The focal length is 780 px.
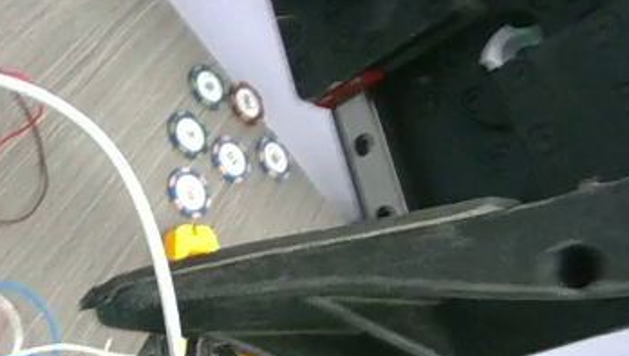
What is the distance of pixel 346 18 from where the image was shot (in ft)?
0.67

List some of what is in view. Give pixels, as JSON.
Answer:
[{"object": "white cable", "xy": [112, 152]}]

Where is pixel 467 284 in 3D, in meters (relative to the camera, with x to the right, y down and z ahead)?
(0.025, 0.018, 0.136)

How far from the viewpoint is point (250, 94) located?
690 millimetres

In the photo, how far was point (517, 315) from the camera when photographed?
16.0cm

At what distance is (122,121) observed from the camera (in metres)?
0.57

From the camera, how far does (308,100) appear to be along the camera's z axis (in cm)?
21.0

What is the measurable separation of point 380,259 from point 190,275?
0.03m

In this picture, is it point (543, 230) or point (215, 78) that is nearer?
point (543, 230)

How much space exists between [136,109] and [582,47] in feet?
1.50

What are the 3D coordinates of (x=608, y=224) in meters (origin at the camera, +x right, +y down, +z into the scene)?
(0.048, 0.008, 0.137)

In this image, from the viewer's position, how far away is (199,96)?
2.108 ft

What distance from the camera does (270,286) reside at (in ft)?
0.44

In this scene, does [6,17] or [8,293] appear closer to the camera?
[8,293]

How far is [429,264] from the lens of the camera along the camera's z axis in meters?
0.14

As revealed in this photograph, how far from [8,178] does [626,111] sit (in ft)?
1.33

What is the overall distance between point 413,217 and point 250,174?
1.706 ft

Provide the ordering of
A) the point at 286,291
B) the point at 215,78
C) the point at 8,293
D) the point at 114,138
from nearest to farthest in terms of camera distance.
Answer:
the point at 286,291, the point at 8,293, the point at 114,138, the point at 215,78
